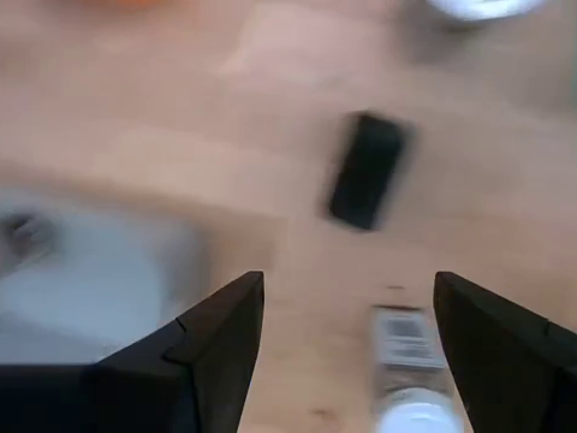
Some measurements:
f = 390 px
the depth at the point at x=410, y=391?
20.2 cm
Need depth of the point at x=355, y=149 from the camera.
18.8 cm
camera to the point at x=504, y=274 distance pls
27.2 cm
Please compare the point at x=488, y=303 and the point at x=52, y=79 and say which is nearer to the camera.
the point at x=488, y=303
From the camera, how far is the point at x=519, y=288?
27.2 cm
